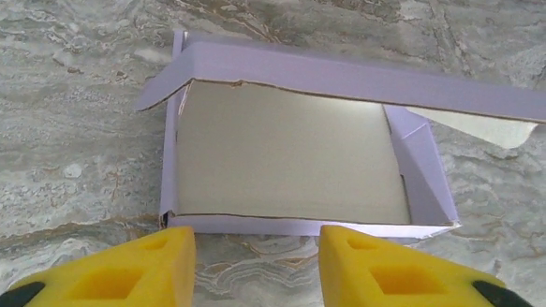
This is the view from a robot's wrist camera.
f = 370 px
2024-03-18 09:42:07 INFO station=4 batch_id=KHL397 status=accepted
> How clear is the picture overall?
It is a little soft and grainy, but the main shapes are easy to make out.
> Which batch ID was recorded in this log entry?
The batch ID recorded is KHL397.
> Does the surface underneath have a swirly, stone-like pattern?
Yes, it does
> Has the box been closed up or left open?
Left open
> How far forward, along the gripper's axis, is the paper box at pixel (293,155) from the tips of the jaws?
about 181 millimeters
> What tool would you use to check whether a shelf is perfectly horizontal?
A spirit level
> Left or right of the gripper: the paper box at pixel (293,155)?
right
